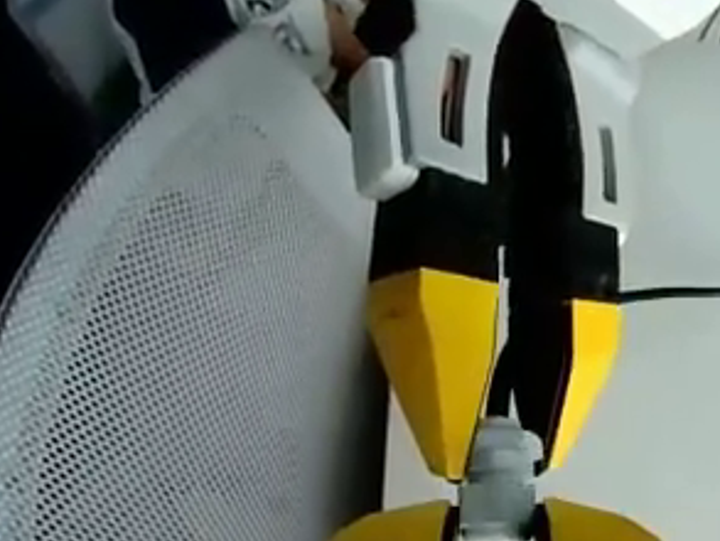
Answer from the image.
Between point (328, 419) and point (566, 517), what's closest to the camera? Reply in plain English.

Point (566, 517), I think.

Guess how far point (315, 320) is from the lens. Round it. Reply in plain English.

Its depth is about 0.30 m.

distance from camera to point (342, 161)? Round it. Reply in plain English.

Close to 0.33 m.

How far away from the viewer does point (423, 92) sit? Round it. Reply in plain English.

Around 0.11 m.

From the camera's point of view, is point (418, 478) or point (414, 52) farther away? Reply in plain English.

Point (418, 478) is deeper.

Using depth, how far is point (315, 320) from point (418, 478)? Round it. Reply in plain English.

Estimated: 0.10 m.

